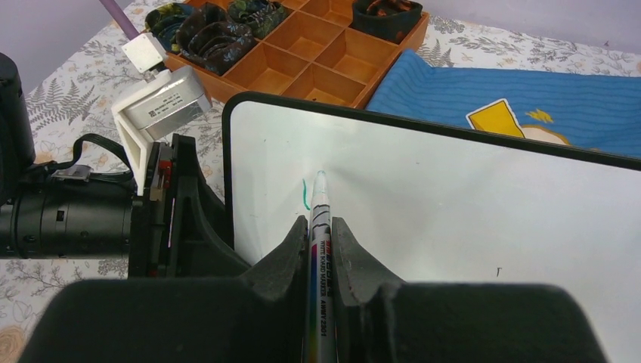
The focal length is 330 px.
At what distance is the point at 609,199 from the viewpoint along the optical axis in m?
0.17

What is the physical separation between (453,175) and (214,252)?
0.16 m

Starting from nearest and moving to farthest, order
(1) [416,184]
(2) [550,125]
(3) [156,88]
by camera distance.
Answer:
(3) [156,88], (1) [416,184], (2) [550,125]

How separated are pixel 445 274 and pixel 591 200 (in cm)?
9.2

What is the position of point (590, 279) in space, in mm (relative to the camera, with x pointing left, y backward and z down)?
(-158, -191, 56)

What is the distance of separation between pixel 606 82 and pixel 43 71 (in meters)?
0.85

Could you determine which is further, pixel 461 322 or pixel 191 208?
pixel 191 208

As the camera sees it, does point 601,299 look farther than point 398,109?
No

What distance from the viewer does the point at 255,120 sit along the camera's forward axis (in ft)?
0.67

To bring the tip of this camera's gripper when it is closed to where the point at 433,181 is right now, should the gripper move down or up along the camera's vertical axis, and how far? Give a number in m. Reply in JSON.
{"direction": "up", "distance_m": 0.020}

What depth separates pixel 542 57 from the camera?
0.48 m

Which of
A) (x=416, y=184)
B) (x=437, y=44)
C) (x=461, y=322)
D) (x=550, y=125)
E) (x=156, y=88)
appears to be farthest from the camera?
(x=437, y=44)

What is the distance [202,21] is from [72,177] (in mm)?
335

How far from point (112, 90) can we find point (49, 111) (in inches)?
3.55

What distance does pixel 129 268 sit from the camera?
19.5 cm

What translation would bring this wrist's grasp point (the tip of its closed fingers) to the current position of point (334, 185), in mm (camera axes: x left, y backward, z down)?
(-8, -60, -18)

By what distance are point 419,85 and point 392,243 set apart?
290 millimetres

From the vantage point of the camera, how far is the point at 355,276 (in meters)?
0.08

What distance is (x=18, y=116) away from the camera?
0.530 feet

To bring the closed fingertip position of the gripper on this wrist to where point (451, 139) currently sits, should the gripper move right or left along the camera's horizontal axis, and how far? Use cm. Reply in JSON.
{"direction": "right", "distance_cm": 7.0}

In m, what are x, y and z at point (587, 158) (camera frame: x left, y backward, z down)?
(-0.134, -0.163, -0.014)

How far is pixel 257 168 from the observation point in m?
0.22

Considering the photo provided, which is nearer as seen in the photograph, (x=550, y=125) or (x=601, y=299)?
(x=601, y=299)

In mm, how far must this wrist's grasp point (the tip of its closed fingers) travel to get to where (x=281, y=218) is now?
89

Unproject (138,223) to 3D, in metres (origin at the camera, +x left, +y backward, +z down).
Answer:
(0.106, -0.187, 0.022)

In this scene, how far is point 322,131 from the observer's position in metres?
0.20

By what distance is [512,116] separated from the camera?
0.41m
